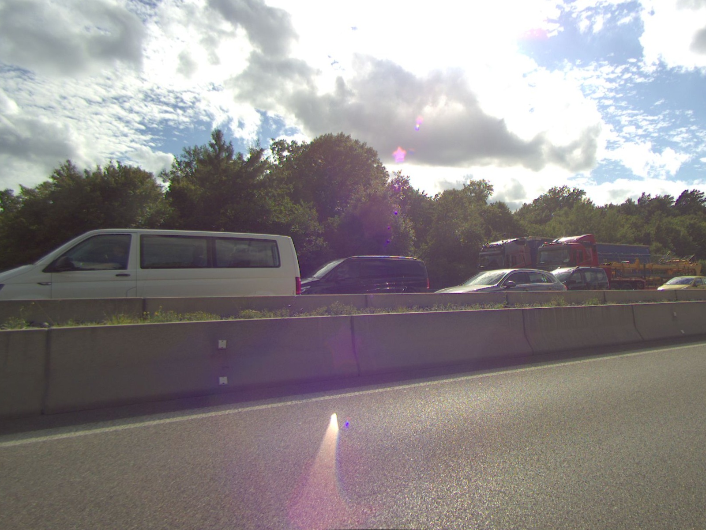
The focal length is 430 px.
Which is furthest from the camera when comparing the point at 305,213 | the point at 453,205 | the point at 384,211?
the point at 453,205

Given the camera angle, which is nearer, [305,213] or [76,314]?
[76,314]

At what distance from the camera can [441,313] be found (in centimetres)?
701

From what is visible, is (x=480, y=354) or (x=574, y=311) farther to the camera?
(x=574, y=311)

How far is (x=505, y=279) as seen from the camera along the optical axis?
36.2 ft

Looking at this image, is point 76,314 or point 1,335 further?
point 76,314

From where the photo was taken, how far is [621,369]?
639 centimetres

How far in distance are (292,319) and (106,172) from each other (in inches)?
1359

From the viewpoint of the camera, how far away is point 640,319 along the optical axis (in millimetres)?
9549

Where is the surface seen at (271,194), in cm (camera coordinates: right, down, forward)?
(-662, -558, 3603)

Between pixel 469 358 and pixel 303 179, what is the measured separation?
5219 centimetres

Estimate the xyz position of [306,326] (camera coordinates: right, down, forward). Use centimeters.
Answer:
(-63, 80, 593)

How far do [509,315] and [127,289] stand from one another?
649 centimetres

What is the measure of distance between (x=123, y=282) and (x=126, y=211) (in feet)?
85.2

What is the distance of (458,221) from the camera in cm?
4684

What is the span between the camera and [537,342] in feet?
25.5

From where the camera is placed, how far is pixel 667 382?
5.70m

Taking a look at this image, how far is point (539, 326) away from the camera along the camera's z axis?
8.02 meters

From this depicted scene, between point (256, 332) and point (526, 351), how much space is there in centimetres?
473

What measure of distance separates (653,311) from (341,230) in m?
30.2

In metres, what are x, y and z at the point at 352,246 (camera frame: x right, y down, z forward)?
(-0.01, -1.52, 37.60)

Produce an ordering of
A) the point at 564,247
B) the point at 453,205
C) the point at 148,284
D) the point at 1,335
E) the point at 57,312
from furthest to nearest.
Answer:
the point at 453,205 → the point at 564,247 → the point at 148,284 → the point at 57,312 → the point at 1,335

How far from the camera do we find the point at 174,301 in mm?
6361
